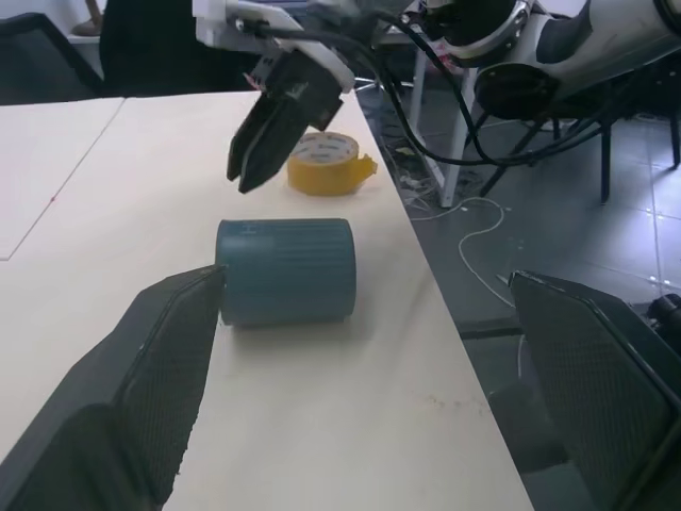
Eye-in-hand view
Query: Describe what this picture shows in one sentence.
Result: A blue-grey cylindrical object lies on its side on a white table between dark gripper fingers, with a roll of yellow tape and another robot arm behind it.
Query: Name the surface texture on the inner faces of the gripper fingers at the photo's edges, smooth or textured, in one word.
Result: Textured
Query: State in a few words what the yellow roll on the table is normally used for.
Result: Sticking or masking things
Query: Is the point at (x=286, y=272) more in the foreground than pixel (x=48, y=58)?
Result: yes
